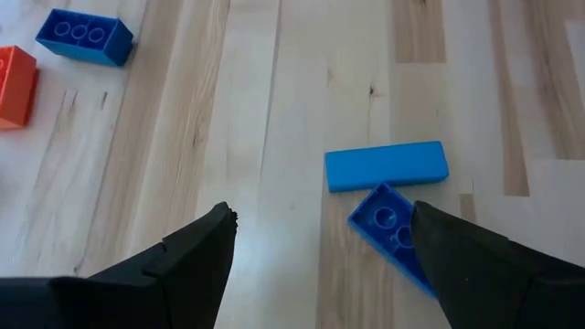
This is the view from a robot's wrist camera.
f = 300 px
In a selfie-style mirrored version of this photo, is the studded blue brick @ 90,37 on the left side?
no

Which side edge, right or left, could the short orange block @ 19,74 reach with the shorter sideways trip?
left

